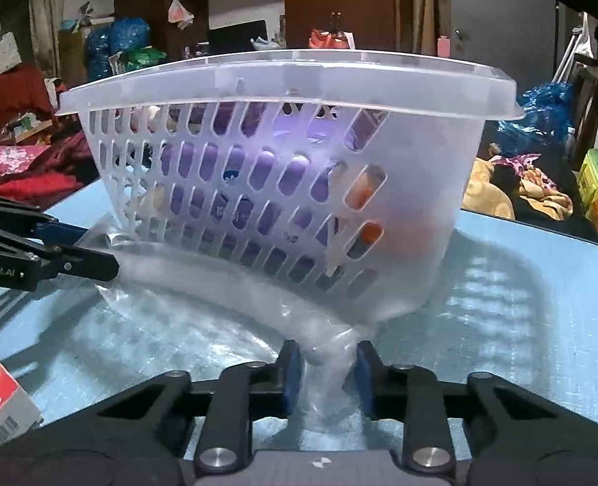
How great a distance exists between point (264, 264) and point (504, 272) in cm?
15.7

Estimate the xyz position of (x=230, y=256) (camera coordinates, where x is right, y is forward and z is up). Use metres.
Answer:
(-0.039, 0.208, -0.007)

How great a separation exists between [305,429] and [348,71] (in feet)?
0.449

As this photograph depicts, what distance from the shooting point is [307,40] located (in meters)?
2.214

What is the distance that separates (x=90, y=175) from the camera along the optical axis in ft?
3.615

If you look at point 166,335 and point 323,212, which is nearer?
point 323,212

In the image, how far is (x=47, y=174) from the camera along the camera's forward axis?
95.6cm

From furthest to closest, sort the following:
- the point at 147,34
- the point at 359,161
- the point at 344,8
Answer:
1. the point at 147,34
2. the point at 344,8
3. the point at 359,161

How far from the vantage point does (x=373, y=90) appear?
0.111 m

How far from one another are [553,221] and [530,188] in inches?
7.24

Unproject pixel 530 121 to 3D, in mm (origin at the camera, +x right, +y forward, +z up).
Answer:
(893, 1166, 498)

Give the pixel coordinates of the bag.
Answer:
(322, 368)

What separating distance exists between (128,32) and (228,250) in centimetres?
319.6

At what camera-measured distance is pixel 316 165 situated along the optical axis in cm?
15.0

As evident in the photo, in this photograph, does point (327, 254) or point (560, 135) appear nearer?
point (327, 254)

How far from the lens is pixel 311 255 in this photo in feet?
0.595

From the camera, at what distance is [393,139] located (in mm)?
129

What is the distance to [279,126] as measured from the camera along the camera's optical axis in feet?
0.481
